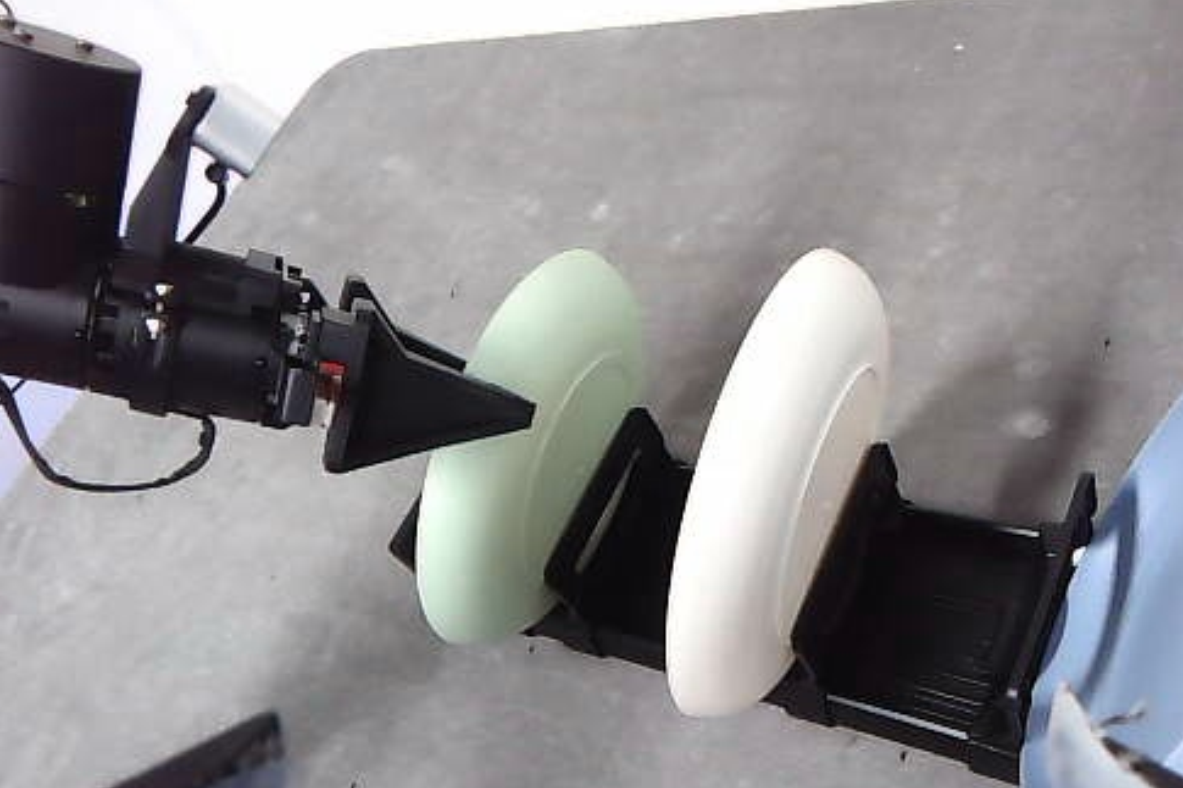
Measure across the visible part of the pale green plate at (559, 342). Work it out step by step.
Actual span ~ 18.8 cm
Edges: (446, 637), (604, 259)
Span in the image = sqrt((604 - 446)**2 + (637 - 259)**2) = 410 px
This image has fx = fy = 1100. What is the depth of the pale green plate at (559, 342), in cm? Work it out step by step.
Depth = focal length * actual span / span in the image = 1100 * 18.8 / 410 = 50.4 cm
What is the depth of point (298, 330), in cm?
38.5
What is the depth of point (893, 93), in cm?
72.4
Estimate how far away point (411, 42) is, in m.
1.020
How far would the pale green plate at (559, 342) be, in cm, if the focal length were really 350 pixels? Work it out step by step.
Depth = focal length * actual span / span in the image = 350 * 18.8 / 410 = 16.0 cm
